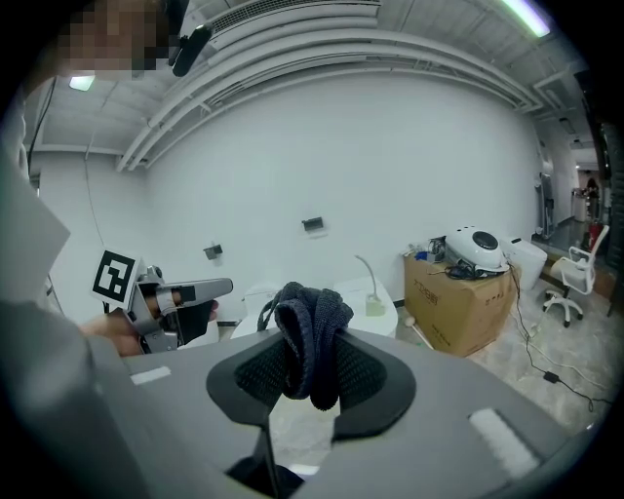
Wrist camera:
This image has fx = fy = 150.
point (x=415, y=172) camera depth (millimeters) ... 1128
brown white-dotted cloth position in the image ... Brown white-dotted cloth not visible
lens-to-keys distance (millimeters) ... No keys in view
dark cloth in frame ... Yes
